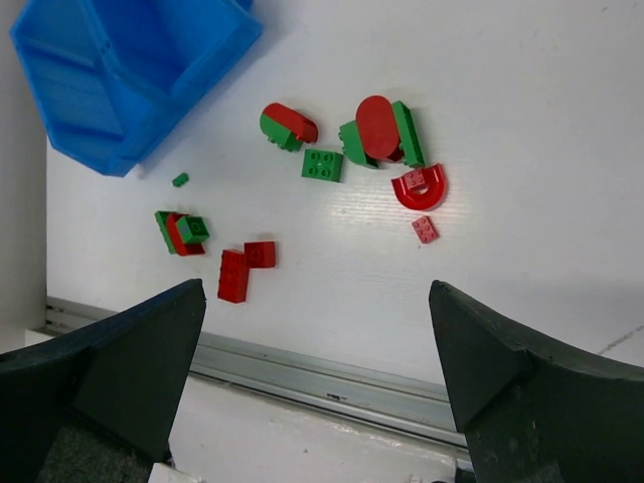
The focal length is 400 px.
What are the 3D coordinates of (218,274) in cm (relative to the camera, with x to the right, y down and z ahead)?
(-15.0, 4.7, 52.7)

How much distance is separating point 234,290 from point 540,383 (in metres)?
0.451

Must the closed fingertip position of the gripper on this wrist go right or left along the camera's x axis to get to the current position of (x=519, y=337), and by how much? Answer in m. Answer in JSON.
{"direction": "right", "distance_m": 0.049}

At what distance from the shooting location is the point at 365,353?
43.1 cm

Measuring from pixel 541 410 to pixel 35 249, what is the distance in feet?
2.993

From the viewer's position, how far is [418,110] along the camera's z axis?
39.6 centimetres

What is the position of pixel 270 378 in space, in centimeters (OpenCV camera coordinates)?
(-7.7, 17.8, 50.1)

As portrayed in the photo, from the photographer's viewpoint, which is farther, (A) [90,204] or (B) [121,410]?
(A) [90,204]

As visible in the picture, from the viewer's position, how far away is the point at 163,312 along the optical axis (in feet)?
0.373

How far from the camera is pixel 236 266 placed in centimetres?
48.8

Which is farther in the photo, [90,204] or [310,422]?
[90,204]

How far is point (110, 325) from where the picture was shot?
0.097m

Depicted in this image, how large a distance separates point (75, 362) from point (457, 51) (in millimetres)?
402

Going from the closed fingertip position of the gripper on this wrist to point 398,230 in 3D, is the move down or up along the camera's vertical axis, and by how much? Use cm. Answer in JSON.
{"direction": "up", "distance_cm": 2.7}

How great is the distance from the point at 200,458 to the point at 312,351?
254 mm

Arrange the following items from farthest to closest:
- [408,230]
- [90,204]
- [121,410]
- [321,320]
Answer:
[90,204] → [321,320] → [408,230] → [121,410]

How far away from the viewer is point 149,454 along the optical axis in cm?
10.5

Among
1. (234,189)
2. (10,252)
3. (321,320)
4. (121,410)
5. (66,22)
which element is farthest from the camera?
(10,252)

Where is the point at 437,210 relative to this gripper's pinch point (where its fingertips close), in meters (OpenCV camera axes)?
(0.111, -0.047, 0.241)

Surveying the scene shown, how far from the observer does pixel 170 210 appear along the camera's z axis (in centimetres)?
56.8

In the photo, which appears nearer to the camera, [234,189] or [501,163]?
[501,163]

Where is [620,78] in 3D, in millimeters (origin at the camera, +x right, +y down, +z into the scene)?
(235, -130, 318)

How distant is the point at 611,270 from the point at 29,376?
1.259 ft

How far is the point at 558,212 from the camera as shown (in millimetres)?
341

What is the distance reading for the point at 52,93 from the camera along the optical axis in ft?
1.783

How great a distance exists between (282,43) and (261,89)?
5.8cm

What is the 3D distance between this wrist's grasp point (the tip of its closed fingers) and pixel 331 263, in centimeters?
29.8
